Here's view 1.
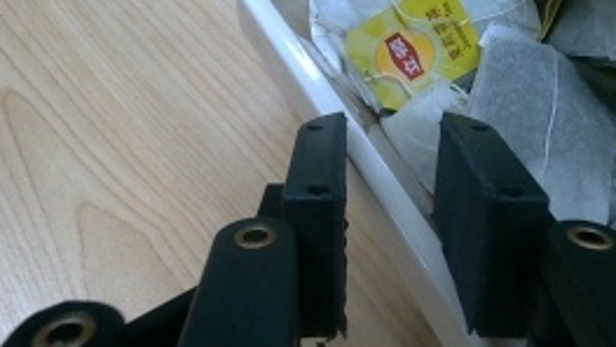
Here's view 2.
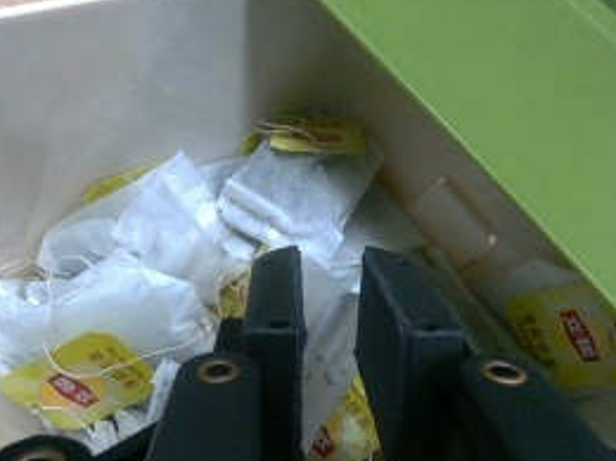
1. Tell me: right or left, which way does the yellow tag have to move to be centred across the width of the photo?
right
